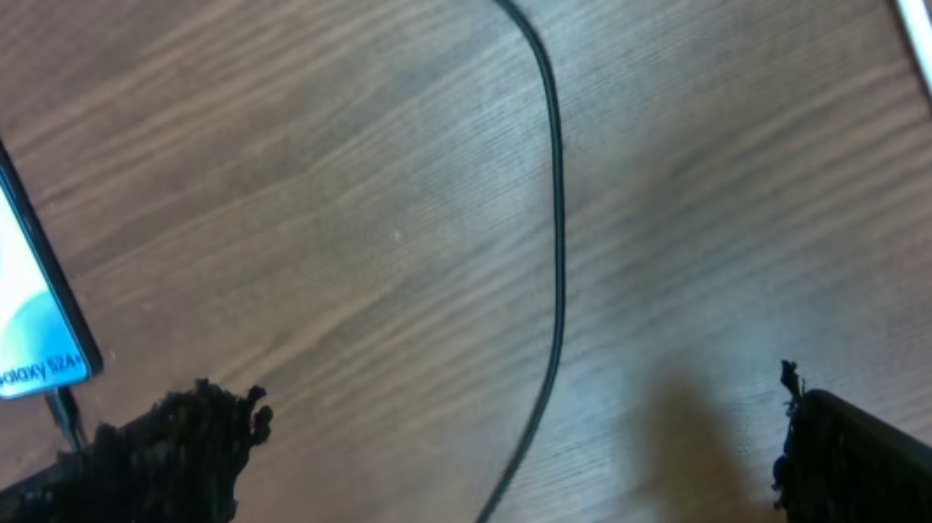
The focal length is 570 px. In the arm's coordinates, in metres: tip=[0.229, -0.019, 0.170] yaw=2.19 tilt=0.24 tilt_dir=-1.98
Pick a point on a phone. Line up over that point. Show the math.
Phone: at (35, 351)
Going straight down, the gripper lands at: (571, 200)
Error right in the picture ≈ -0.310 m
Error up in the picture ≈ -0.101 m
Picture right, in the arm's axes = (cos(yaw), sin(yaw)) = (cos(2.19), sin(2.19)) = (-0.580, 0.814)
Picture up, in the arm's axes = (-sin(yaw), cos(yaw)) = (-0.814, -0.580)
Move = error right * picture right + error up * picture up = -0.310 * (-0.580, 0.814) + (-0.101) * (-0.814, -0.580) = (0.262, -0.194) m
Target = tip + move = (0.229, -0.019) + (0.262, -0.194) = (0.491, -0.213) m
Distance to move = sqrt(0.262^2 + (-0.194)^2) = 0.326 m
Lined up before moving (within 0.02 m)? 0.326 >= 0.02, so no
